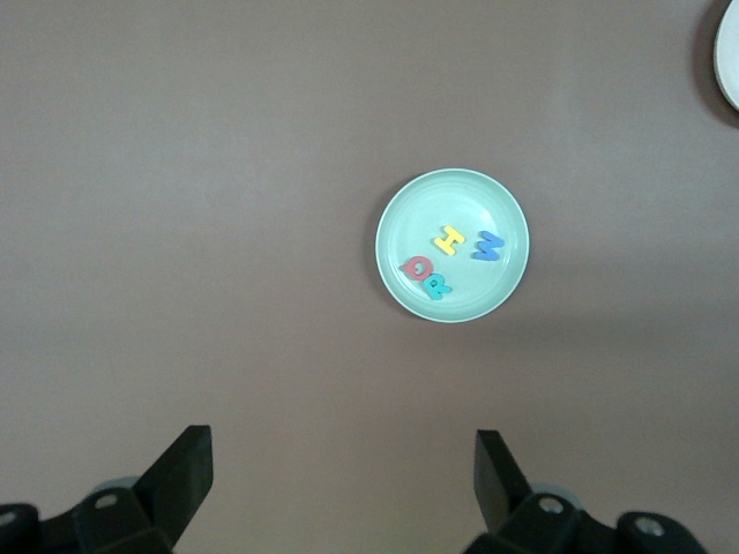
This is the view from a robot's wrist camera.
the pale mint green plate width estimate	7.8 in
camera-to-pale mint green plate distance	23.2 in
